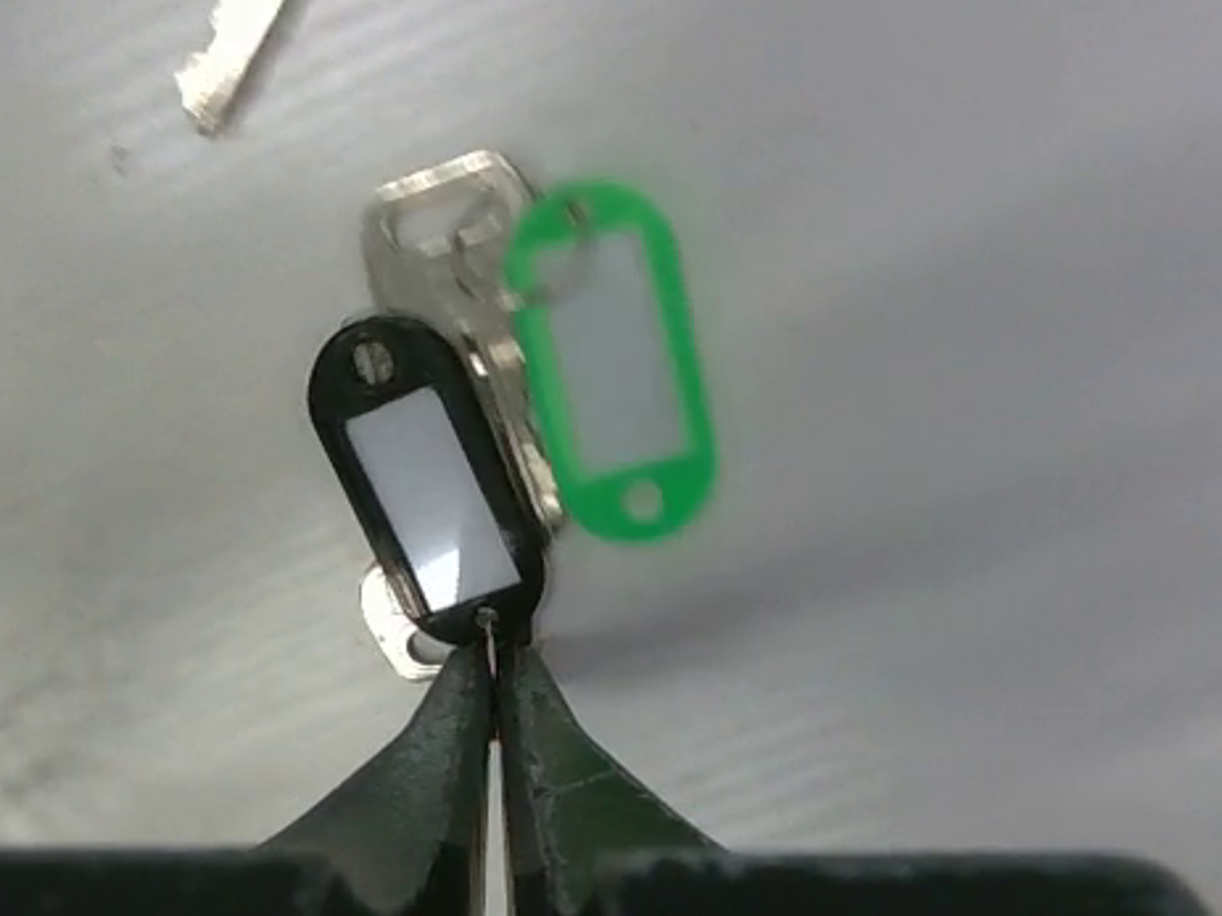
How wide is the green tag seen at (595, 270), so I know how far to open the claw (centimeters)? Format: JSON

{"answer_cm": 2.2}

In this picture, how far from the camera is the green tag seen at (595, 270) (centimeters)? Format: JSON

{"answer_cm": 13.4}

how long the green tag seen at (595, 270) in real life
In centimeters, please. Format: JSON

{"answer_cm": 4.8}

